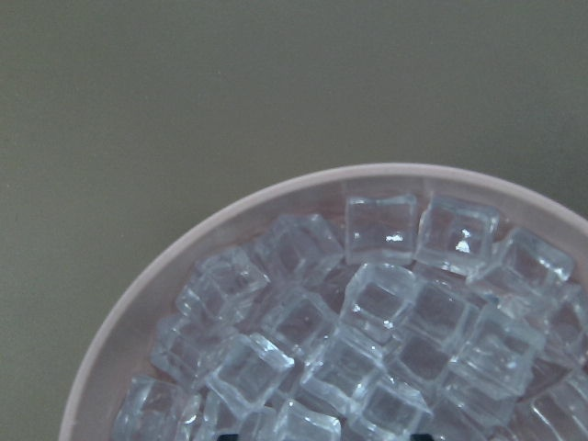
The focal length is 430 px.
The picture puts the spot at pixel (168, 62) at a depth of two hundred nineteen millimetres.
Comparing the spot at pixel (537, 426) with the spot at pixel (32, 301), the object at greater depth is the spot at pixel (32, 301).
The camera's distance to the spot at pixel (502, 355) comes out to one hundred sixty millimetres.
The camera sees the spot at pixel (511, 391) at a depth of one hundred sixty millimetres.
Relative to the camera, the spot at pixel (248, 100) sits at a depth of two hundred nineteen millimetres.
